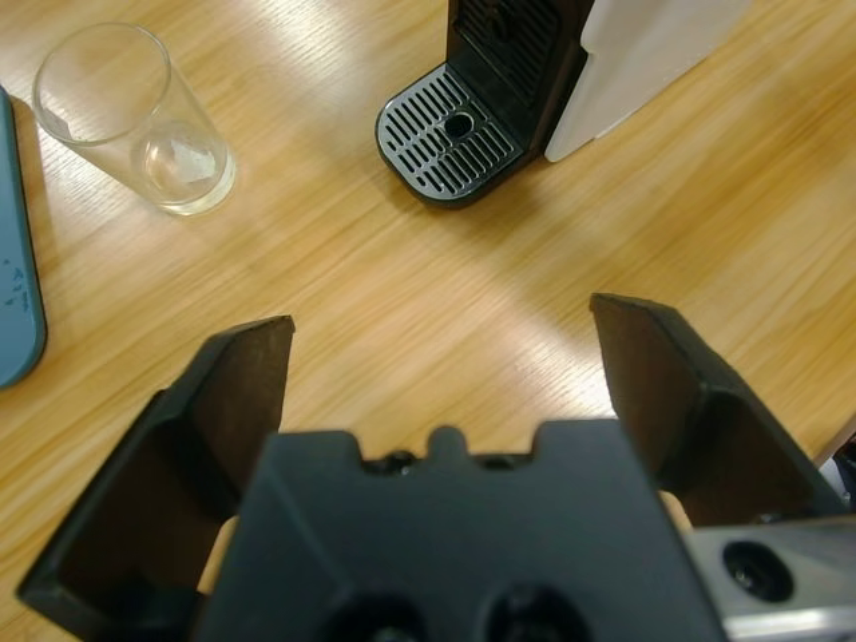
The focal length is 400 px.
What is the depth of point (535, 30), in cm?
18.6
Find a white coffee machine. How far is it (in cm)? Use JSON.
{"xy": [539, 76], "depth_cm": 20.4}
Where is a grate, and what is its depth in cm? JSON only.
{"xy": [515, 34], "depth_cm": 19.7}
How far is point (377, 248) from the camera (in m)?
0.270
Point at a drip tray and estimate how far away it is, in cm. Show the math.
Pixel: (442, 139)
Endpoints: (402, 94), (484, 188)
Size in the image = √((484 - 402)² + (188 - 94)²) = 125 px
Real size ≈ 8.2 cm
Distance from the camera = focal length × real size / size in the image = 400 × 8.2 / 125 = 26.2 cm
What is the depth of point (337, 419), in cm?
25.3
